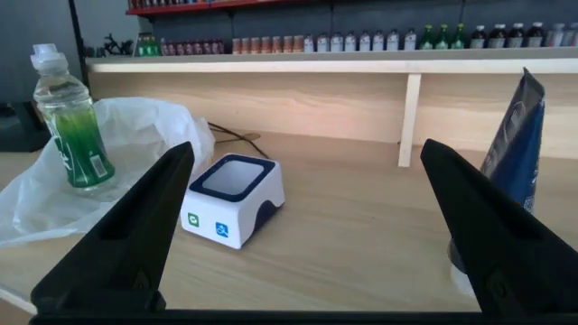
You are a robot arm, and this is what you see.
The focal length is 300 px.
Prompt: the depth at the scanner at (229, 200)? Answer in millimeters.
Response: 356 millimeters

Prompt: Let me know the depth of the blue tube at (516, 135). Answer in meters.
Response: 0.205 meters

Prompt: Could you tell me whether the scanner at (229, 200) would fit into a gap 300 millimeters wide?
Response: Yes

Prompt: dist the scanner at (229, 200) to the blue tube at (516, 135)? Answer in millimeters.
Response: 280 millimeters

